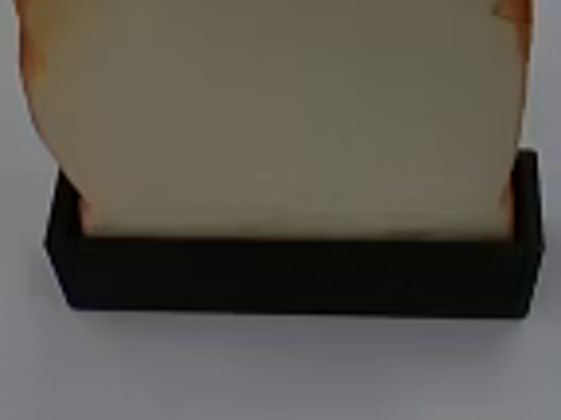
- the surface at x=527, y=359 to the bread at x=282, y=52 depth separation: 4.7 centimeters.
